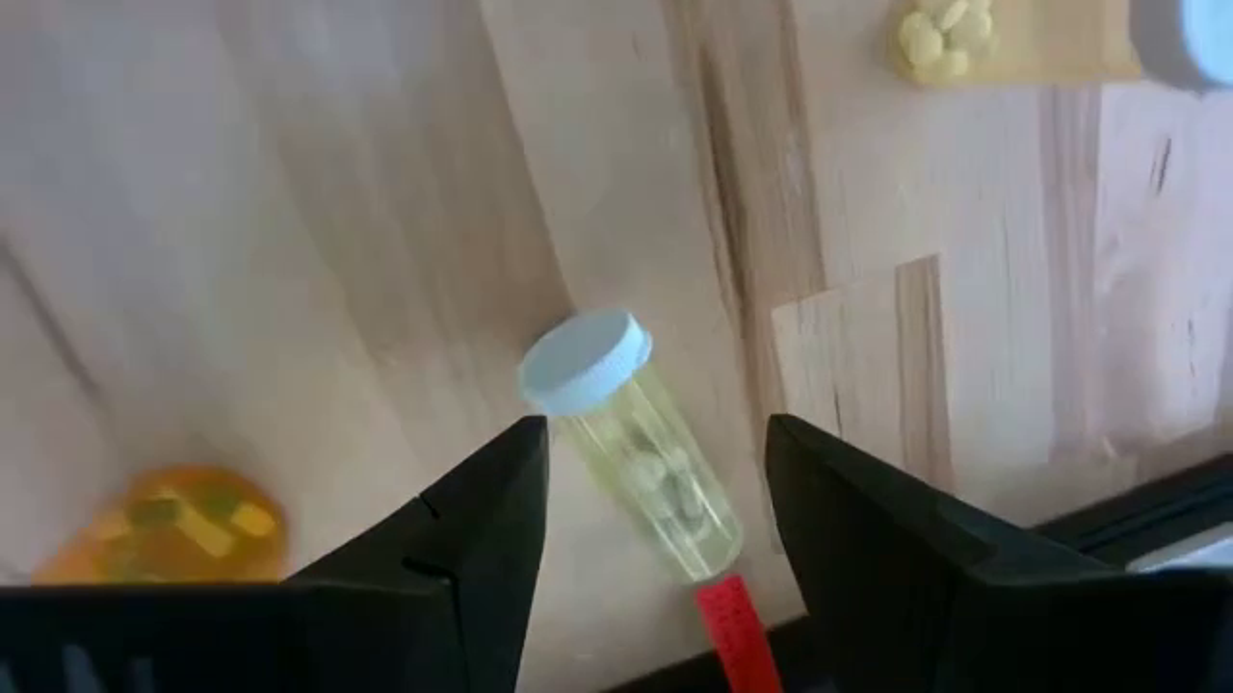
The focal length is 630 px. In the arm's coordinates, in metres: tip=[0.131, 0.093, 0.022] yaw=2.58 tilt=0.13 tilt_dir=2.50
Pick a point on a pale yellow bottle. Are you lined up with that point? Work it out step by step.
Pale yellow bottle: at (636, 443)
Spot straight below the gripper: (642, 377)
Gap right in the image ≈ -0.001 m
Gap up in the image ≈ -0.016 m
Image right, in the arm's axes = (cos(yaw), sin(yaw)) = (cos(2.58), sin(2.58)) = (-0.846, 0.533)
Image up, in the arm's axes = (-sin(yaw), cos(yaw)) = (-0.533, -0.846)
Move = gap right × image right + gap up × image up = -0.001 × (-0.846, 0.533) + (-0.016) × (-0.533, -0.846) = (0.009, 0.013) m
New position = tip + move = (0.131, 0.093) + (0.009, 0.013) = (0.140, 0.106) m
Distance to move = √(0.009² + 0.013²) = 0.016 m
Lined up (within 0.02 m)? 0.016 < 0.02, so yes
